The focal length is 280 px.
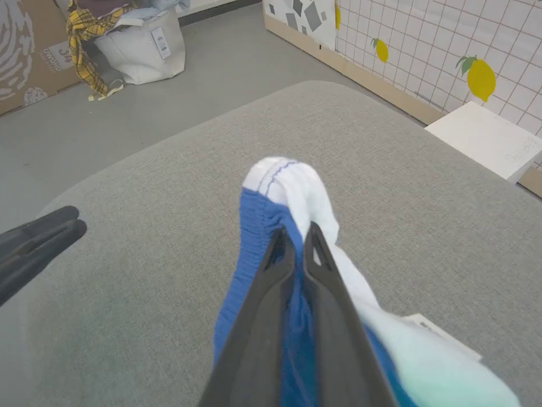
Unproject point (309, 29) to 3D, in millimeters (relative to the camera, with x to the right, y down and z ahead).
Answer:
(160, -730, 1155)

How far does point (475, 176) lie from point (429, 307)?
0.179 meters

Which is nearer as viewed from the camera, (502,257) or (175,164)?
(502,257)

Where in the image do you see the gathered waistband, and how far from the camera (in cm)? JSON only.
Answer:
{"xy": [260, 220], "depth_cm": 10.5}

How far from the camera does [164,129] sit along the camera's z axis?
106.9cm

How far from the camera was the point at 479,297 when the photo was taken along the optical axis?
21.6 cm

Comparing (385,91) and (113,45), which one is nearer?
(385,91)

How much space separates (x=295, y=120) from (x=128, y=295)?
0.981ft

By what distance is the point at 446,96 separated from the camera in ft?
2.549

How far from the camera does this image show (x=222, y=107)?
1.099 m

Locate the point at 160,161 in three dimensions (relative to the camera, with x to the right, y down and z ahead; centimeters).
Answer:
(-14.9, -5.6, 38.6)

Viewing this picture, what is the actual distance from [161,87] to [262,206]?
1.367 m

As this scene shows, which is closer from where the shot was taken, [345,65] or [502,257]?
[502,257]

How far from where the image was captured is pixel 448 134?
656mm

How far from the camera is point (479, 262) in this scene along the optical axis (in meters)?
0.234

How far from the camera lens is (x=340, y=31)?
1009 millimetres

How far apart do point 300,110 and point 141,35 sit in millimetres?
1055

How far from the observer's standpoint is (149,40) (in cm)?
115.4
